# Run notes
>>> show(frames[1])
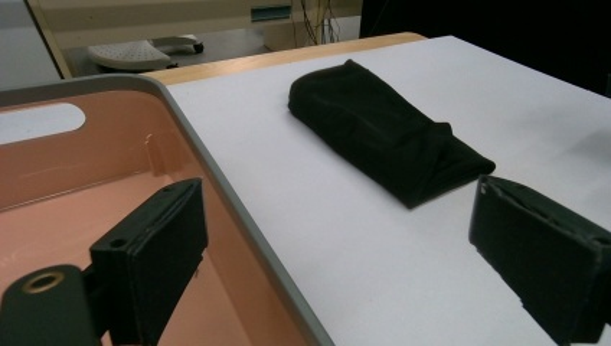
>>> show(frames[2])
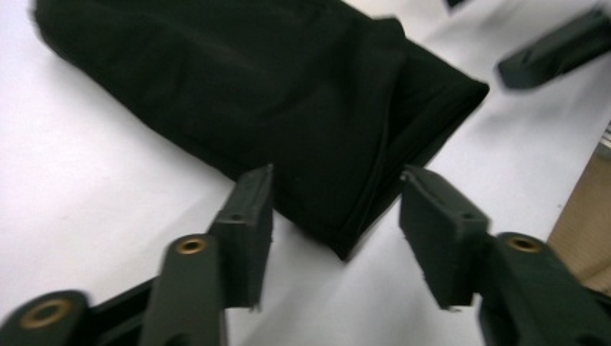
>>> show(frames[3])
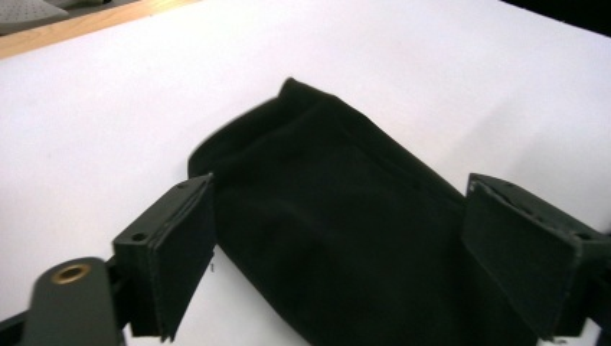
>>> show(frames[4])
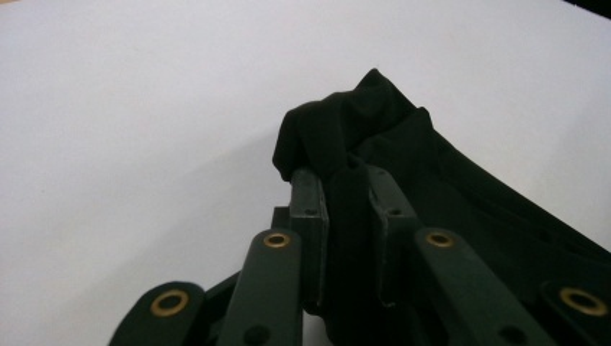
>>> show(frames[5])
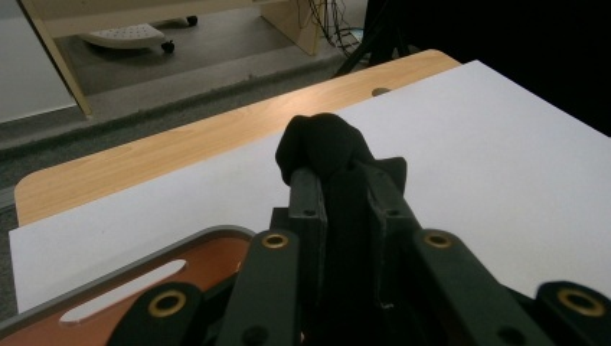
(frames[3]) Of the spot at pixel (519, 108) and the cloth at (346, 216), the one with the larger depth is the spot at pixel (519, 108).
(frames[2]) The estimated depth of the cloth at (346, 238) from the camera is 107 mm.
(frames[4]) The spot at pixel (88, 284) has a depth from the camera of 125 mm.
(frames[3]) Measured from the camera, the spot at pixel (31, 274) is 173 mm away.
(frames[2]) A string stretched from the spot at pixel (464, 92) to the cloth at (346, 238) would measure 98 mm.
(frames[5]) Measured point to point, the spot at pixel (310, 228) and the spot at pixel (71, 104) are 1505 mm apart.
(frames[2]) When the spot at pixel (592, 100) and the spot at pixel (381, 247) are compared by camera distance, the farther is the spot at pixel (592, 100).
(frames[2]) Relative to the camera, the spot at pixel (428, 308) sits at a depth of 113 mm.
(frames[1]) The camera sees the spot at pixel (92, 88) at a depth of 221 mm.
